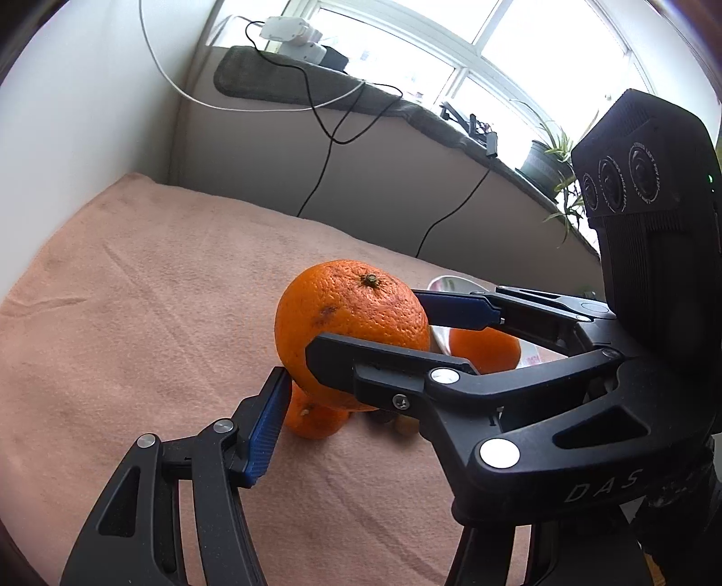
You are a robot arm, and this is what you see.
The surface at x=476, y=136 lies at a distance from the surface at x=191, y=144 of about 58.0 cm.
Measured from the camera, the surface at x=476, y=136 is 50.2 cm away.
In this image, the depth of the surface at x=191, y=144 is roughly 35.5 cm.
